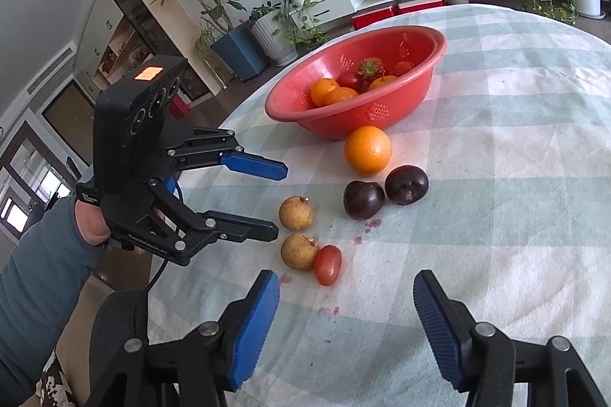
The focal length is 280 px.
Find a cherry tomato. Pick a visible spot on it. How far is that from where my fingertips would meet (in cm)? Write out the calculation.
Where the fingertips would meet: pixel (346, 281), depth ≈ 12.9 cm
Cherry tomato: pixel (326, 265), depth ≈ 17.4 cm
Forward = object depth - fingertip depth = 17.4 - 12.9 = 4.5 cm
Right of the fingertips ≈ -1.2 cm
Down from the fingertips ≈ 0.2 cm
Total distance = √(forward² + right² + down²) = √(4.5² + (-1.2)² + 0.2²) = 4.7 cm
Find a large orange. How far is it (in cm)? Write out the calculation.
Pixel: (367, 150)
Opposite edges: (351, 133), (385, 166)
Apparent span = √((385 - 351)² + (166 - 133)²) = 47 px
Physical span ≈ 3.7 cm
Distance from the camera = focal length · physical span / apparent span = 280 · 3.7 / 47 = 22.0 cm
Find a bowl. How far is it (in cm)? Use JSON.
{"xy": [384, 106], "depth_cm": 21.2}
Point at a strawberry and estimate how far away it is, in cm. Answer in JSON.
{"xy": [371, 68], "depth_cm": 29.5}
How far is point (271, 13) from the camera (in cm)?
182.6
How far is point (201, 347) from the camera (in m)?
0.064
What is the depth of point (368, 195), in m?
0.189
